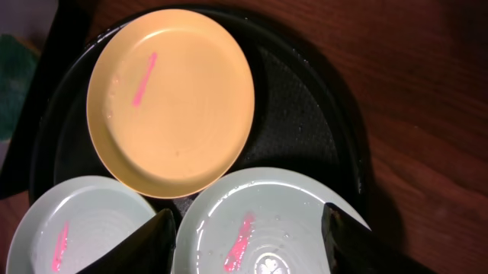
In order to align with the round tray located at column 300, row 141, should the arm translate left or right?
right

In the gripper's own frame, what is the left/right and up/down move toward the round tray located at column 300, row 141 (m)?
right by 0.053 m / down by 0.027 m

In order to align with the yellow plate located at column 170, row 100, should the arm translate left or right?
left

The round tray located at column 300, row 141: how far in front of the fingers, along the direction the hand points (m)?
about 0.132 m

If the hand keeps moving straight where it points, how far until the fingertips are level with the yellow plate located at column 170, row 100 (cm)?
about 17.8 cm

